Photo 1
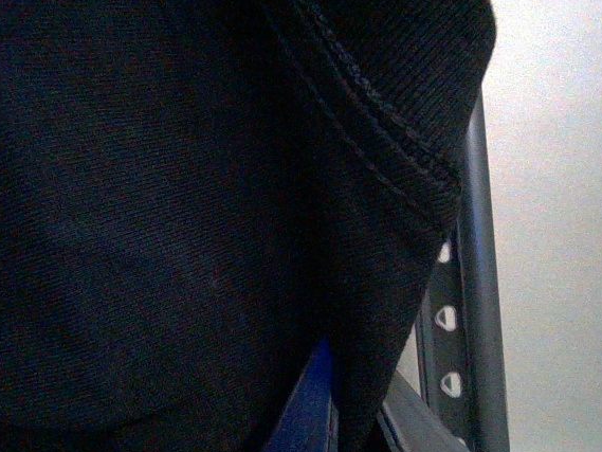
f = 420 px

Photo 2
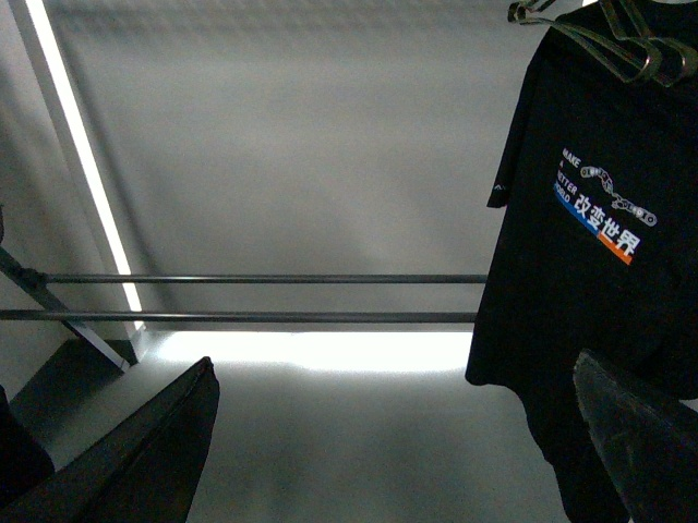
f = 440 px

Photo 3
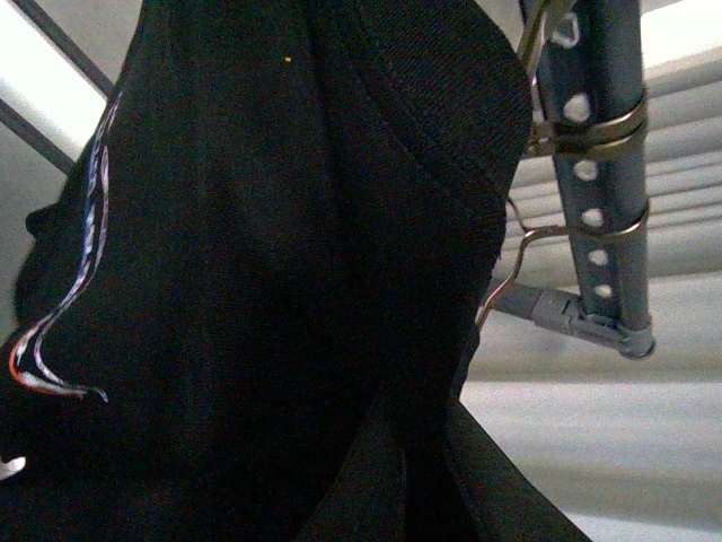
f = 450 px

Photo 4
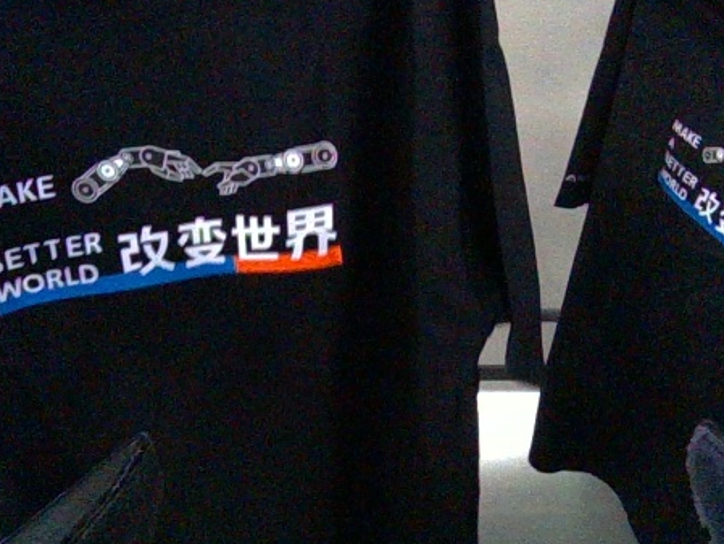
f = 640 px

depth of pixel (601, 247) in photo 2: 22.5 inches
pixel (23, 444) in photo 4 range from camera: 17.5 inches
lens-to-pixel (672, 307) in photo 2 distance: 18.1 inches
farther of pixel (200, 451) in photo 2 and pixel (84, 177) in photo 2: pixel (84, 177) in photo 2
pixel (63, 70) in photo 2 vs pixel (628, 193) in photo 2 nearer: pixel (628, 193) in photo 2
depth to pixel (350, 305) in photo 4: 17.4 inches
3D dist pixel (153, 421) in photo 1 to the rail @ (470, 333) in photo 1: 11.0 inches
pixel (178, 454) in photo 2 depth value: 3.2 inches
